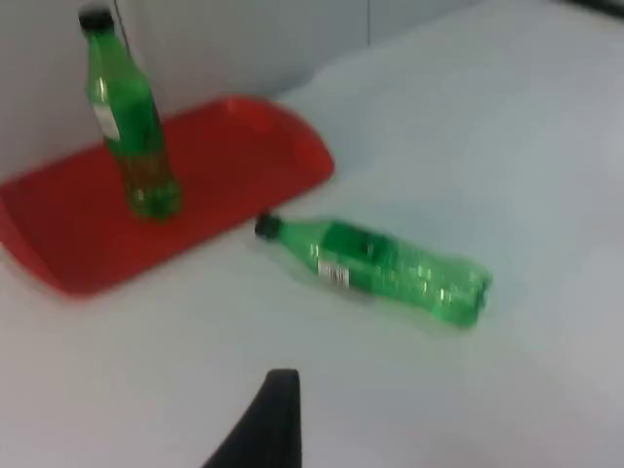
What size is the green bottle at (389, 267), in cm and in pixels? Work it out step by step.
True size ≈ 24.1 cm
Opposite edges: (257, 222), (483, 300)
Apparent size = √((483 − 257)² + (300 − 222)²) = 239 px
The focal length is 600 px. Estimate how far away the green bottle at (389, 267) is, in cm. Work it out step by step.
Depth = focal length × true size ÷ apparent size = 600 × 24.1 ÷ 239 = 60.5 cm
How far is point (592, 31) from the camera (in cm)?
101.2
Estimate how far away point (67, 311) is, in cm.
58.9
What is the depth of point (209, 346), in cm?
54.8
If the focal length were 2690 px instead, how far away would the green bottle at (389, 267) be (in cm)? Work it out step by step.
Depth = focal length × true size ÷ apparent size = 2690 × 24.1 ÷ 239 = 271.3 cm
